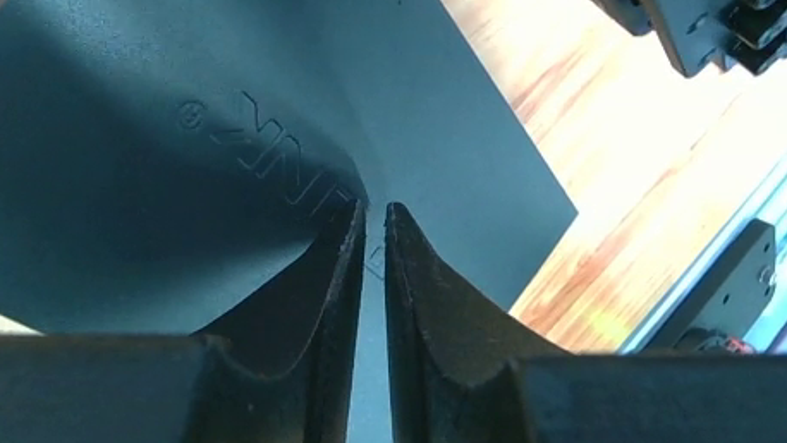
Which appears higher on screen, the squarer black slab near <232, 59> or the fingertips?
In the image, the squarer black slab near <232, 59> appears higher than the fingertips.
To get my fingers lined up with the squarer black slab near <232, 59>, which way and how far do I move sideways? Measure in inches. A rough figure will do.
1 in to the left, approximately.
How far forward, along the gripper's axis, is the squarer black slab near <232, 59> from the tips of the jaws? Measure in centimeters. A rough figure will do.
1 cm.
